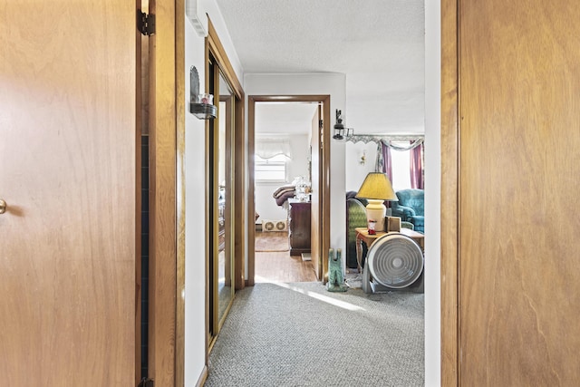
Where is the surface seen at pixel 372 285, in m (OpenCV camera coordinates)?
(0.83, 0.94, 3.04)

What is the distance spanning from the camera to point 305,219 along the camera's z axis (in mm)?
4711

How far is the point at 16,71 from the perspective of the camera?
1075 millimetres

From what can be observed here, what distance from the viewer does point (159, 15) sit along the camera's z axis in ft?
3.85

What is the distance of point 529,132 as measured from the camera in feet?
2.07

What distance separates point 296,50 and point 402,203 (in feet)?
13.8

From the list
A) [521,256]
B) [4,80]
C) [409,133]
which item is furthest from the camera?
[409,133]

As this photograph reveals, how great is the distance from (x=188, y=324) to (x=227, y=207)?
1516mm

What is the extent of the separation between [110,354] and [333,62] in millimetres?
2942

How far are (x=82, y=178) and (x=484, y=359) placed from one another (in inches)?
54.3

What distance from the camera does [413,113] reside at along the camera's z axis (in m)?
5.27

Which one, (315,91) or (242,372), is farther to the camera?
(315,91)

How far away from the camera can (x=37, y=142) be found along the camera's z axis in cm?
108

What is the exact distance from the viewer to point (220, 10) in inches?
83.7

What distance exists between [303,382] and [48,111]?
1.70m

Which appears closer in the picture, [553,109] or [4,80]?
[553,109]

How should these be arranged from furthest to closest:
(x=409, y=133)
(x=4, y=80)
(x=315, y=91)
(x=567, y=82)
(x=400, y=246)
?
(x=409, y=133) → (x=315, y=91) → (x=400, y=246) → (x=4, y=80) → (x=567, y=82)

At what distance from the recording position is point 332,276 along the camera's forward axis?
3.08 meters

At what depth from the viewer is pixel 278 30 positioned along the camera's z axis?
7.84 ft

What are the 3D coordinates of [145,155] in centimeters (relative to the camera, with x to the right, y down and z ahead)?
(-58, -15, 120)

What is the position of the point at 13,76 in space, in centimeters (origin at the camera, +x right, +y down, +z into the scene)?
(-99, -42, 108)

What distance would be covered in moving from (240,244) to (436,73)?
7.96 ft

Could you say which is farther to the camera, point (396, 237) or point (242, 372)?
point (396, 237)
